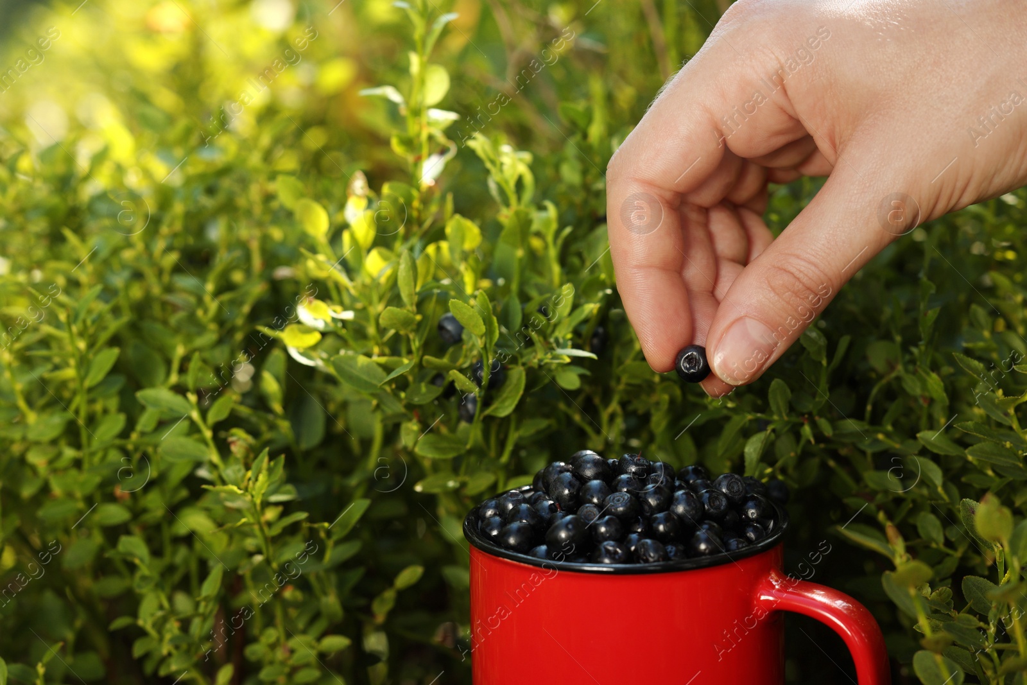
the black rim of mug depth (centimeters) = 31.2
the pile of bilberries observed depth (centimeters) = 33.2
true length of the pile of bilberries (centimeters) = 8.3
